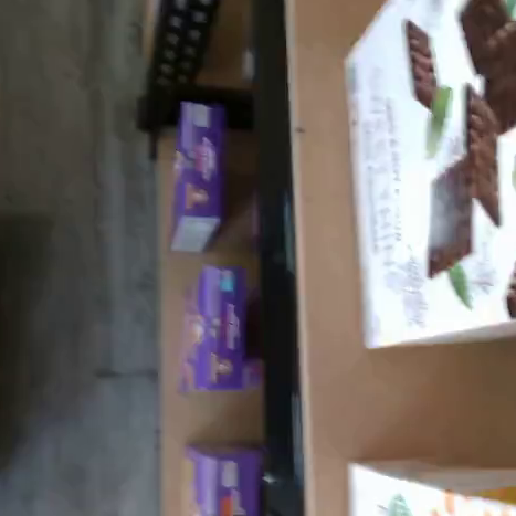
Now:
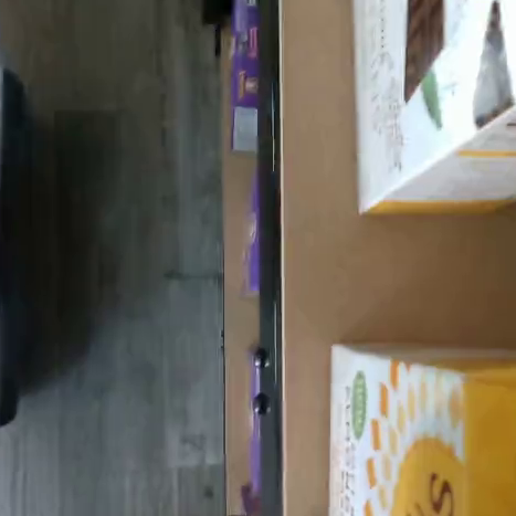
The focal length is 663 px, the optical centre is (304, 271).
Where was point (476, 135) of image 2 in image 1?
[509, 321]
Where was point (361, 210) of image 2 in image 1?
[370, 345]
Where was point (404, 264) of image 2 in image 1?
[406, 391]
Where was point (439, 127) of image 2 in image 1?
[469, 308]
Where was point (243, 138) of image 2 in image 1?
[187, 241]
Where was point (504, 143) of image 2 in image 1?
out of view
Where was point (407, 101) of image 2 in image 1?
[430, 278]
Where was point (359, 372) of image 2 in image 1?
[397, 495]
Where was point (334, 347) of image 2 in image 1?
[350, 464]
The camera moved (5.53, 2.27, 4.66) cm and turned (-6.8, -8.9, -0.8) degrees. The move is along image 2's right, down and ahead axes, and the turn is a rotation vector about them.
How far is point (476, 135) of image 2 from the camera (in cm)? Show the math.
Match in image 1: (509, 321)
Lens distortion: small
With the camera's turn undone = (509, 321) rotated by (6.8, 8.9, 0.8) degrees = (628, 246)
Shift in x = 628 − 476 = 152 px
Pixels from centre = 628 − 304 = 324 px
Depth = (focal length × move right − pixels from centre × move ahead) ÷ shift = (663 × 5.53 − 324 × 4.66) ÷ 152 = (3666.39 − 1509.84) ÷ 152 = 2156.55 ÷ 152 = 14.2 cm
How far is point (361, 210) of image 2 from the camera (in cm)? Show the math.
Match in image 1: (370, 345)
Lens distortion: small
With the camera's turn undone = (370, 345) rotated by (6.8, 8.9, 0.8) degrees = (475, 268)
Shift in x = 475 − 361 = 114 px
Pixels from centre = 475 − 304 = 171 px
Depth = (focal length × move right − pixels from centre × move ahead) ÷ shift = (663 × 5.53 − 171 × 4.66) ÷ 114 = (3666.39 − 796.86) ÷ 114 = 2869.53 ÷ 114 = 25.2 cm
